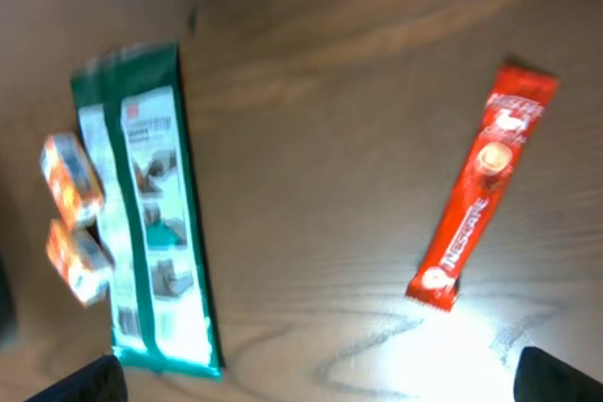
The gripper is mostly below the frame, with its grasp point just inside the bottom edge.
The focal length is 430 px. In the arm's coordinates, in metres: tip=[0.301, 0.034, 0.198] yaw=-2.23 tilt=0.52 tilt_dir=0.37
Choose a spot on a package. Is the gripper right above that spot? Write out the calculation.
Package: at (127, 96)
Going straight down, the gripper lands at: (451, 238)
Error right in the picture ≈ -0.282 m
Error up in the picture ≈ 0.107 m
Picture right, in the arm's axes = (cos(yaw), sin(yaw)) = (cos(-2.23), sin(-2.23)) = (-0.612, -0.790)
Picture up, in the arm's axes = (-sin(yaw), cos(yaw)) = (0.790, -0.612)
Move = error right × picture right + error up × picture up = -0.282 × (-0.612, -0.790) + 0.107 × (0.790, -0.612) = (0.257, 0.157) m
Goal = tip + move = (0.301, 0.034) + (0.257, 0.157) = (0.558, 0.191) m
Distance to move = √(0.257² + 0.157²) = 0.301 m
Lined up (within 0.02 m)? 0.301 ≥ 0.02, so no
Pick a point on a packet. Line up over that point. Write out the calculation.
Packet: at (522, 89)
Going straight down, the gripper lands at: (451, 238)
Error right in the picture ≈ 0.035 m
Error up in the picture ≈ 0.092 m
Picture right, in the arm's axes = (cos(yaw), sin(yaw)) = (cos(-2.23), sin(-2.23)) = (-0.612, -0.790)
Picture up, in the arm's axes = (-sin(yaw), cos(yaw)) = (0.790, -0.612)
Move = error right × picture right + error up × picture up = 0.035 × (-0.612, -0.790) + 0.092 × (0.790, -0.612) = (0.051, -0.084) m
Goal = tip + move = (0.301, 0.034) + (0.051, -0.084) = (0.352, -0.050) m
Distance to move = √(0.051² + (-0.084)²) = 0.098 m
Lined up before the move (within 0.02 m)? 0.098 ≥ 0.02, so no
